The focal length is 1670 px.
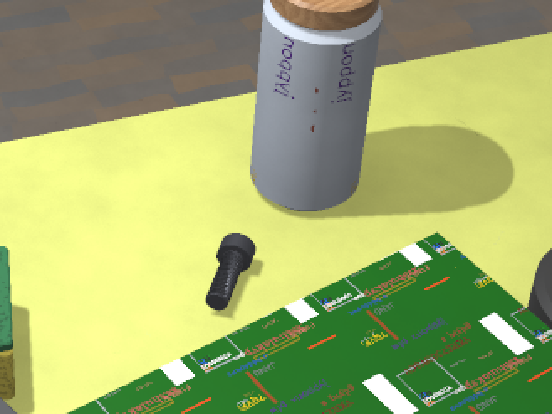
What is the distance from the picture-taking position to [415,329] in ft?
2.545

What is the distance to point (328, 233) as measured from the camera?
2.968 ft

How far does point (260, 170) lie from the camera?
2.976ft

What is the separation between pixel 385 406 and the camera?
0.738 m

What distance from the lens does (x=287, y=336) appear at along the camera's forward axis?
766 millimetres

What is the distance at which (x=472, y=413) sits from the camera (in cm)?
73.9

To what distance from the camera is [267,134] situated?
887 millimetres
